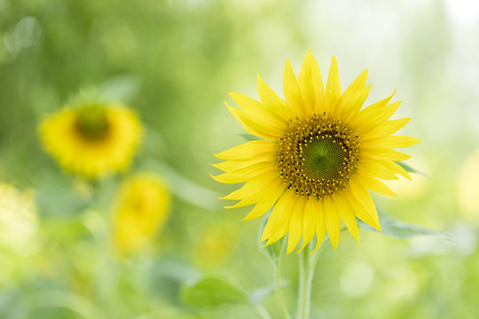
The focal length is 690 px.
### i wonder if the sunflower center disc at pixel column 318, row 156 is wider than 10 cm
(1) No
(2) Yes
1

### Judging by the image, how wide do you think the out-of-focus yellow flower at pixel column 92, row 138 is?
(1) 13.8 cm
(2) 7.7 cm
1

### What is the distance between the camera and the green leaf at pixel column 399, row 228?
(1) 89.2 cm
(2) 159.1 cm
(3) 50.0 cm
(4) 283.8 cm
3

